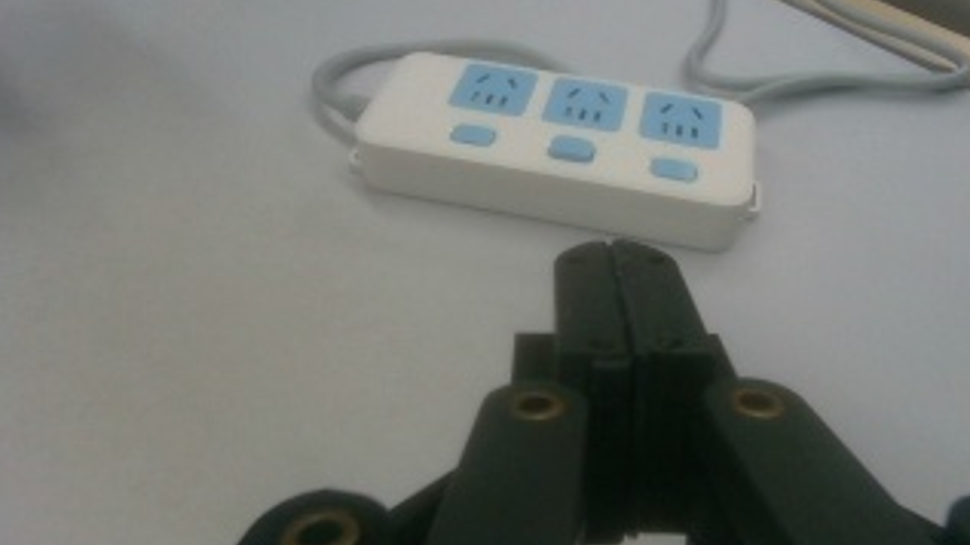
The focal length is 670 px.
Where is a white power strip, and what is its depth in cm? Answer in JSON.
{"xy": [616, 157], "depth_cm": 27.3}
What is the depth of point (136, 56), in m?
0.36
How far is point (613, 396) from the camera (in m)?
0.08
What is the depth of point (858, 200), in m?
0.30
